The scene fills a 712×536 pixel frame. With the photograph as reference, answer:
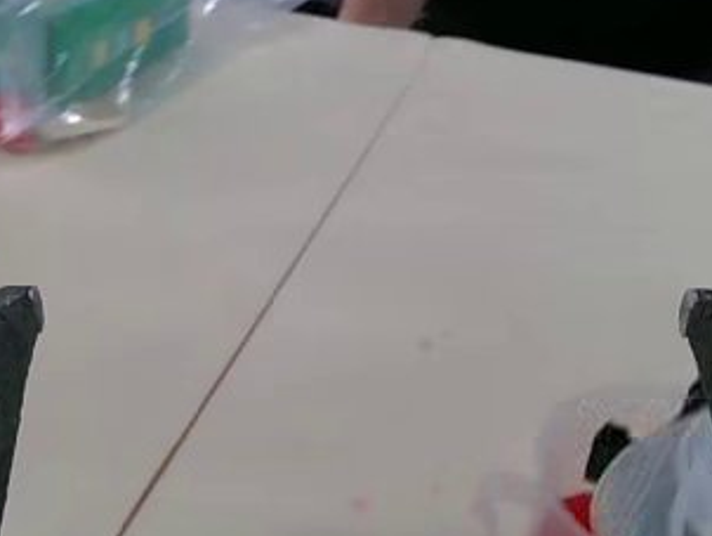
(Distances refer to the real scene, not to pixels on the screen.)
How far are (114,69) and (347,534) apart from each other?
1.141ft

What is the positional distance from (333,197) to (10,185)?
183 mm

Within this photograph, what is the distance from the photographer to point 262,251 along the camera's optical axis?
1.577 ft

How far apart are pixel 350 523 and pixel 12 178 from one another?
0.295 metres

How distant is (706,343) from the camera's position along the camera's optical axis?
100mm

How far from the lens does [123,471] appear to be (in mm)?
356

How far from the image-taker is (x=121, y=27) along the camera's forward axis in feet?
1.849

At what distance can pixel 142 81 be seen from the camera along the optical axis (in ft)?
1.951

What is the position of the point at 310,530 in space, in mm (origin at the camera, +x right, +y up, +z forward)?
(-17, -97, 345)

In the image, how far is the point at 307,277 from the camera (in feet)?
1.526

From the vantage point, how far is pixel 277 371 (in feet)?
1.341

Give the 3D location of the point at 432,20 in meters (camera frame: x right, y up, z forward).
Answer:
(0.078, 0.257, 0.968)

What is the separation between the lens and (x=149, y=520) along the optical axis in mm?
340

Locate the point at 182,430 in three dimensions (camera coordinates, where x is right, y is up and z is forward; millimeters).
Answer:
(-71, -66, 375)

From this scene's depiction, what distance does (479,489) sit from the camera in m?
0.366
